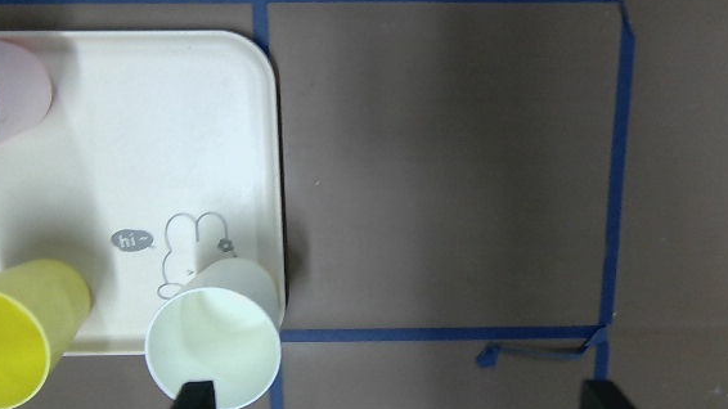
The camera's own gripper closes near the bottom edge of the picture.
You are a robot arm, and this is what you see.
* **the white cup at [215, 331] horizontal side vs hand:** left
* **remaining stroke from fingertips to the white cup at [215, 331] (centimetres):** 25.0
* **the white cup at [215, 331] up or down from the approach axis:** down
